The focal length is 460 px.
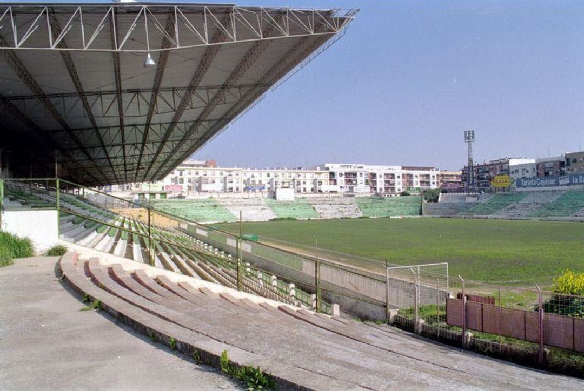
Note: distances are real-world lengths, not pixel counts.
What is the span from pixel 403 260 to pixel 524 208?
56.5 metres

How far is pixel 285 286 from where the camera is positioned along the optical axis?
15.8 m

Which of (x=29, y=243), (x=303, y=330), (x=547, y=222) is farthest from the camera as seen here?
(x=547, y=222)

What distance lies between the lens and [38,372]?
12.9 feet

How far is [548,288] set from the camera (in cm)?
1427

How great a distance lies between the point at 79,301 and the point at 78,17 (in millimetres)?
7585

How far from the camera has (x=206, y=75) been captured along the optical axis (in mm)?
16984

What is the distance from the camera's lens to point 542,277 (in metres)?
17.1

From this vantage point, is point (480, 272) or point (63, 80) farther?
point (480, 272)

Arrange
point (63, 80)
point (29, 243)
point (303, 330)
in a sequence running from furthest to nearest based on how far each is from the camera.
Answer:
point (63, 80), point (29, 243), point (303, 330)

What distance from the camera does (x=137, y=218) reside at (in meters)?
32.0

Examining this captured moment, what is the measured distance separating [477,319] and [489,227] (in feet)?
151

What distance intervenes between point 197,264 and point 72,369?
40.1 ft

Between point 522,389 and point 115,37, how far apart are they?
11.3 m

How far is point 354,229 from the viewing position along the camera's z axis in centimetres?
5069

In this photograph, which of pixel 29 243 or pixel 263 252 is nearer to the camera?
pixel 29 243

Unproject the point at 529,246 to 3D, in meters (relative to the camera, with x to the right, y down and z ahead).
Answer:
(14.81, 3.18, 28.94)

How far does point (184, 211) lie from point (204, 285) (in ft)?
212

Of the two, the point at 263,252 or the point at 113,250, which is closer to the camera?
the point at 113,250

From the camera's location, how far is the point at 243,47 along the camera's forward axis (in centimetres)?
1446

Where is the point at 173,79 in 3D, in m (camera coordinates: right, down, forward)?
(-4.34, -4.28, 17.06)

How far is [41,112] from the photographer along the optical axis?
1980 centimetres

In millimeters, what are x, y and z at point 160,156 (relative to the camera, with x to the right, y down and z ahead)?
(-11405, -3396, 40219)
